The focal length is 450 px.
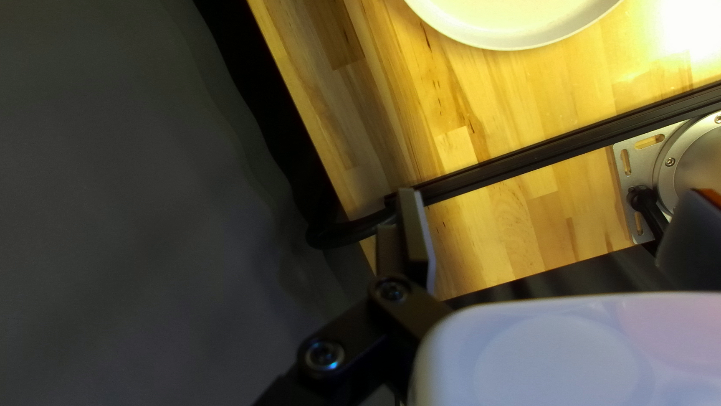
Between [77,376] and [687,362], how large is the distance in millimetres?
347

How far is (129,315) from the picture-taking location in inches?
13.61

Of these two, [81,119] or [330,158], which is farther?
[330,158]

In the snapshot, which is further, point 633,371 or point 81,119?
point 81,119

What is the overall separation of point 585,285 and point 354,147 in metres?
0.316

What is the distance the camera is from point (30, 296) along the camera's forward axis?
0.289 meters

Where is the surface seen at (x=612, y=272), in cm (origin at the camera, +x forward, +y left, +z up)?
(51.1, -29.1, -8.1)

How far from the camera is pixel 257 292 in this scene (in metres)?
0.485

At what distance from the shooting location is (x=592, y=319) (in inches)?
2.93

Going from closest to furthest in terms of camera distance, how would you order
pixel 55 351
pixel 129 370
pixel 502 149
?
pixel 55 351 < pixel 129 370 < pixel 502 149

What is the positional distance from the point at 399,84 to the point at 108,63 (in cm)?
26.7

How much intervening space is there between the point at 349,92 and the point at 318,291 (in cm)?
27.2

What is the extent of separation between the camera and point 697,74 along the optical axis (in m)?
0.420

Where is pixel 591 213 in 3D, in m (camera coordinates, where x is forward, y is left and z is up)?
(0.484, -0.252, -0.012)

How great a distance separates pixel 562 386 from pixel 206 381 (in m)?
0.387

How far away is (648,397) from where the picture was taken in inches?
2.43

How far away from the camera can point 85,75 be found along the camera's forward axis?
376 mm

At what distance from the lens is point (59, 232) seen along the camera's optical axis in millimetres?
317

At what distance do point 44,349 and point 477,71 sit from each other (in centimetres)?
41.3

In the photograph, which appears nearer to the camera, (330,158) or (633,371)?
(633,371)

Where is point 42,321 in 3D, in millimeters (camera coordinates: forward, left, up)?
(291, 208, -77)

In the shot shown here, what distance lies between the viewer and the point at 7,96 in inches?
12.34

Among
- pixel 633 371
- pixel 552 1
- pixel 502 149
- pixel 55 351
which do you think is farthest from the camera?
pixel 502 149
